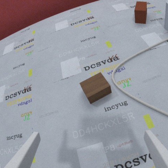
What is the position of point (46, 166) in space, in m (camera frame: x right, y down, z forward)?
(-0.057, 0.121, 0.193)

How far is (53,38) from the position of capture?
0.378 m

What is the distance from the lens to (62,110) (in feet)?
0.795

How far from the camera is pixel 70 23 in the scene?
40.3 centimetres

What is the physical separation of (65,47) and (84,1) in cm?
29.3

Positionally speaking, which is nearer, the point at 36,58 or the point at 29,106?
the point at 29,106

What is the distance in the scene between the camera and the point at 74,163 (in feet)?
0.612

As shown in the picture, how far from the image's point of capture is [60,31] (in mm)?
390

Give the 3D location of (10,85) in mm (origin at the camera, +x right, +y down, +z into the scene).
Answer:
(-169, 4, 315)

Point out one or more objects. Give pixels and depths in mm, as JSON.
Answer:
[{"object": "block", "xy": [96, 87], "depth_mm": 226}]

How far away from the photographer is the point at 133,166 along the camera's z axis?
16.4 centimetres

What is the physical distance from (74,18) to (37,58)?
17.4 centimetres

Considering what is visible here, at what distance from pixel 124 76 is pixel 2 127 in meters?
0.248

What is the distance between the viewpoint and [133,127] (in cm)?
19.5

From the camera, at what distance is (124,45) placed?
0.294 m

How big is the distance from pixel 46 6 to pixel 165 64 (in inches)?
18.27
